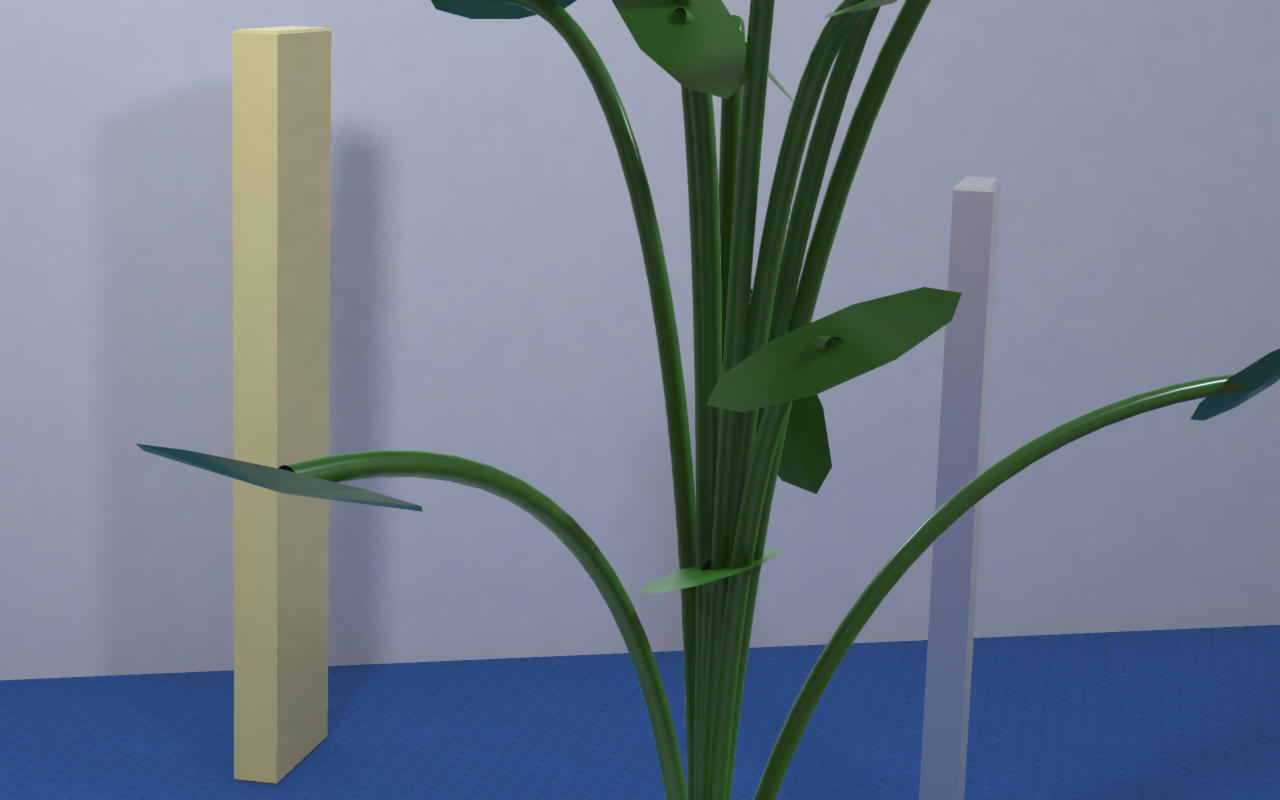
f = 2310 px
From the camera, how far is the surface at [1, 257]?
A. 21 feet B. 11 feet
B
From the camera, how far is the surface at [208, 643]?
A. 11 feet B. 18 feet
A
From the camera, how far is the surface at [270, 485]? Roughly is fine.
1 foot
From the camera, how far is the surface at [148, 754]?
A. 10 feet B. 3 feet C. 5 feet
A
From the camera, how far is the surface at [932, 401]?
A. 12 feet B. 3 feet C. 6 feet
A
